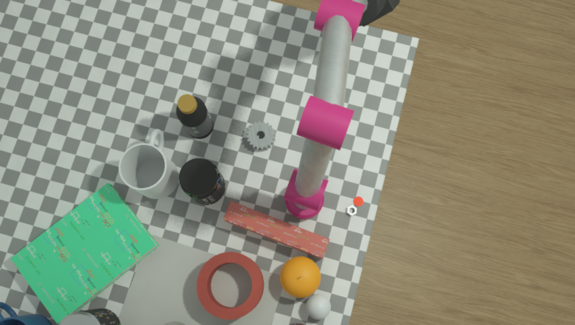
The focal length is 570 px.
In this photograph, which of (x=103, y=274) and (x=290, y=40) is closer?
(x=103, y=274)

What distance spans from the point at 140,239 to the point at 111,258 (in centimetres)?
5.9

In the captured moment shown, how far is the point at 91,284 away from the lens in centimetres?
97.4

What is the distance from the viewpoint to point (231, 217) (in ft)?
3.215

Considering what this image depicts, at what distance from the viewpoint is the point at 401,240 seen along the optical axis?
1762 millimetres

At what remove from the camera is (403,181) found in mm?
1800

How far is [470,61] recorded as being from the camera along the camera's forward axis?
6.173 ft

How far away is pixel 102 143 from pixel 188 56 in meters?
0.232

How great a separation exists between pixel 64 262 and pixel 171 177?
237 mm

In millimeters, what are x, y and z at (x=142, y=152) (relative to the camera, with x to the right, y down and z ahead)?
(-253, -18, 987)

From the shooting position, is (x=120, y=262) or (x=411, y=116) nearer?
(x=120, y=262)

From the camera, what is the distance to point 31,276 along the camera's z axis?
97.7cm

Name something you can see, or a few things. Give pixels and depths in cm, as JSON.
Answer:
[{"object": "book", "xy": [84, 252], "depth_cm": 98.5}, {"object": "bottle", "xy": [194, 116], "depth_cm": 94.7}, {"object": "mug", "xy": [149, 168], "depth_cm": 104.0}]

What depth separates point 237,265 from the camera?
1005 millimetres

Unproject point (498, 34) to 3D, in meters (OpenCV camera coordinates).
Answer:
(0.708, -0.430, 1.901)

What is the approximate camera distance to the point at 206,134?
3.413ft

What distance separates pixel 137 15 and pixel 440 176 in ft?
3.601

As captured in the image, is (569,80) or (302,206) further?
(569,80)
